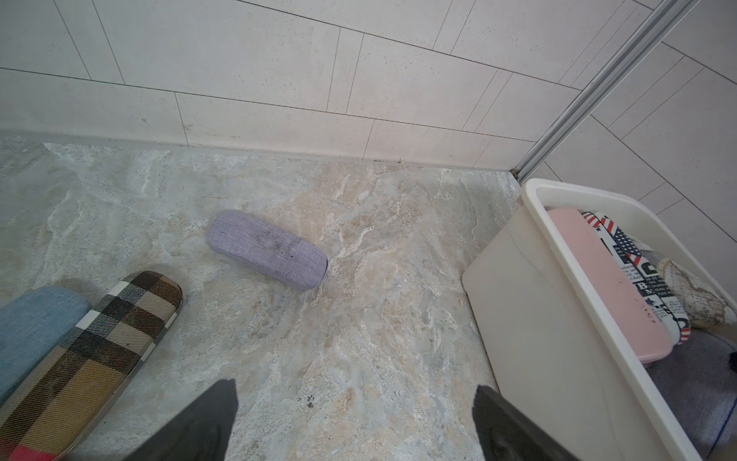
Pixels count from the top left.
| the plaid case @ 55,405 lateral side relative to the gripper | left |
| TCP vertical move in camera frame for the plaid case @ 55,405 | down |
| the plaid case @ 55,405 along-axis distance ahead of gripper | 2.5 inches |
